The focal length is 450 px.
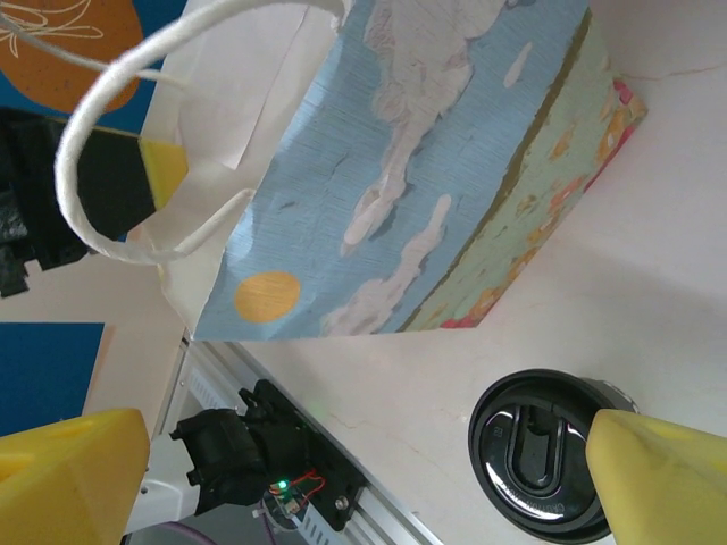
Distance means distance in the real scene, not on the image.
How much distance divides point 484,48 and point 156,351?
2.230ft

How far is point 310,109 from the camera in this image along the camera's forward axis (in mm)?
148

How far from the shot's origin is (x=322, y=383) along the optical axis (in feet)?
1.68

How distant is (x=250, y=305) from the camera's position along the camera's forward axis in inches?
7.10

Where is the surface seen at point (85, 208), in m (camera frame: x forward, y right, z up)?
(0.197, -0.122, 0.029)

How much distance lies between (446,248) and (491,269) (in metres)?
0.07

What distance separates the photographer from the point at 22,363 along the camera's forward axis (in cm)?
57.5

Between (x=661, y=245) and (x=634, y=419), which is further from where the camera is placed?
(x=661, y=245)

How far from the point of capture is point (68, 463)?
0.234 ft

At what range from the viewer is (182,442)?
41.4 centimetres

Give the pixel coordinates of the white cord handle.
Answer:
(70, 170)

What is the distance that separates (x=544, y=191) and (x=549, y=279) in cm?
10.8

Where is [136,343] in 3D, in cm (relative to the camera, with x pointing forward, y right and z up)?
(67.6, -34.2, -10.8)

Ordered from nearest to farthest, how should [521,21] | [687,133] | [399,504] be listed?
[521,21] → [687,133] → [399,504]

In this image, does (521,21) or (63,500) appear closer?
(63,500)

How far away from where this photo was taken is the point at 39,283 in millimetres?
553

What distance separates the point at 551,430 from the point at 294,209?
171 millimetres

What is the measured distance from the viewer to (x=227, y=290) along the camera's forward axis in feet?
0.56
